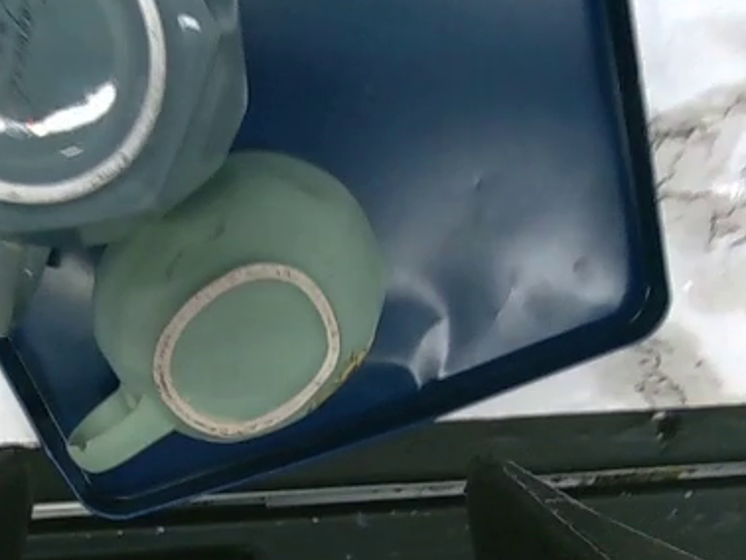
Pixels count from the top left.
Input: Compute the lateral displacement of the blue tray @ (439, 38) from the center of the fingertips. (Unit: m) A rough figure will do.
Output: Should be 0.05 metres right.
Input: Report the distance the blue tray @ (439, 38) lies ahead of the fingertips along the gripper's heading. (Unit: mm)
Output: Close to 141 millimetres.
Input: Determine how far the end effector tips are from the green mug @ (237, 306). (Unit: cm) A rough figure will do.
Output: Around 6 centimetres to the green mug @ (237, 306).
